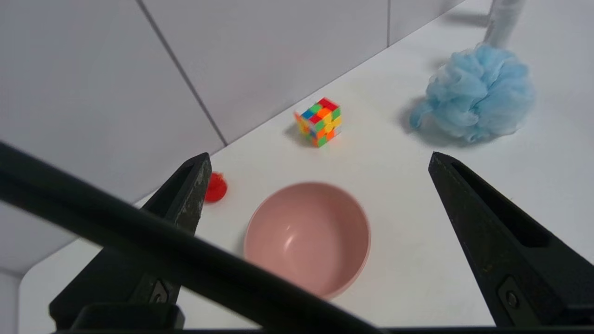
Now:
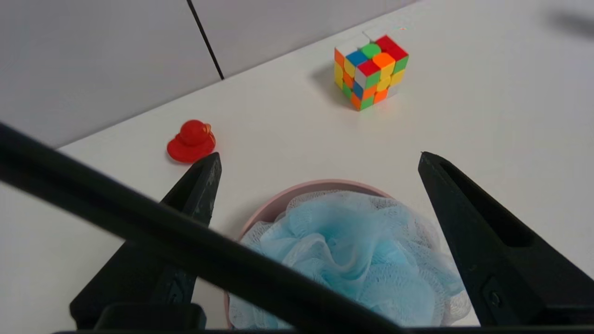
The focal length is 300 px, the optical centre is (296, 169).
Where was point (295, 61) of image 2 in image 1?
[273, 125]
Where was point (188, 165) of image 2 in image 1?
[211, 204]
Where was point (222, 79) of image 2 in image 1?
[225, 145]
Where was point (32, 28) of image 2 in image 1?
[114, 135]
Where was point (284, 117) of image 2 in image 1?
[270, 161]
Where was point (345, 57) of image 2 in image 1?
[301, 115]
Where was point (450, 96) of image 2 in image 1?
[377, 126]
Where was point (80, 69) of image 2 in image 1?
[137, 154]
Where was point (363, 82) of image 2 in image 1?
[314, 128]
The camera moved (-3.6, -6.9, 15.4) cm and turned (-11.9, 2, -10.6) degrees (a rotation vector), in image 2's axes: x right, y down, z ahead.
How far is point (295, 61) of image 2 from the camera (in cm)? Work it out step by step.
Match in image 1: (273, 125)
Lens distortion: small
With the camera's turn undone = (273, 125) rotated by (11.9, -2, 10.6) degrees = (276, 54)
Parallax in x = 276 - 295 = -19 px
Pixels from centre = 276 - 296 = -20 px
Depth = (focal length * move right - pixels from centre * move ahead) / parallax = (300 * (-3.6) - (-20) * 15.4) / (-19) = (-1080 - (-308)) / (-19) = -772 / (-19) = 40.6 cm
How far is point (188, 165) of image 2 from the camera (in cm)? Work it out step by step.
Match in image 1: (211, 204)
Lens distortion: small
With the camera's turn undone = (211, 204) rotated by (11.9, -2, 10.6) degrees = (200, 124)
Parallax in y = 124 - 165 = -41 px
Pixels from centre = 124 - 169 = -45 px
Depth = (focal length * move down - pixels from centre * move ahead) / parallax = (300 * (-6.9) - (-45) * 15.4) / (-41) = (-2070 - (-693)) / (-41) = -1377 / (-41) = 33.6 cm
